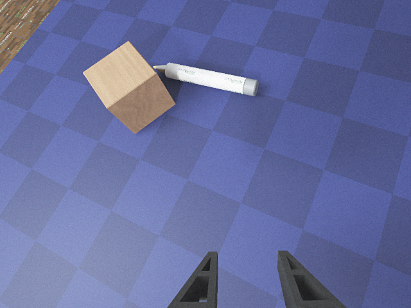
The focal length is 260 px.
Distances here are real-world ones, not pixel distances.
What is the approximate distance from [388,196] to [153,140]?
21.4cm

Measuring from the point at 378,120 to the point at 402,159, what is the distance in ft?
0.127

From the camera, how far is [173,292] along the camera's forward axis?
21.4cm

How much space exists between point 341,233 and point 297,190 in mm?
47

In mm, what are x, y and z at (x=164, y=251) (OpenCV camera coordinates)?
(-34, 83, 227)

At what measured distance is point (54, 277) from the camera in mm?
241

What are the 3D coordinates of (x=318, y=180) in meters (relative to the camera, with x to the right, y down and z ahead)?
(0.096, 0.023, 0.219)

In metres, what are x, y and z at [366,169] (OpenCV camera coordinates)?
(0.135, 0.013, 0.213)

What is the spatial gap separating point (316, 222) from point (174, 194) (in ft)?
0.409

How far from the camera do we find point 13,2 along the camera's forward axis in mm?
1887

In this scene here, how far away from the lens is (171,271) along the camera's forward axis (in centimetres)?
22.0

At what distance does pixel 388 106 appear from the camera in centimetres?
22.8

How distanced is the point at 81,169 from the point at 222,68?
18.0 centimetres

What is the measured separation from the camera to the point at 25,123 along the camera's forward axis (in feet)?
1.036

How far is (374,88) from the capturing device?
0.237 m

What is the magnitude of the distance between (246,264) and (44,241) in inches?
7.40

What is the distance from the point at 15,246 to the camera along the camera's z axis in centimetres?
26.1

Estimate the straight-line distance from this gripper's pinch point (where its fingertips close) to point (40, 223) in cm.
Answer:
21.6

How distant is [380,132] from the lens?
221 mm
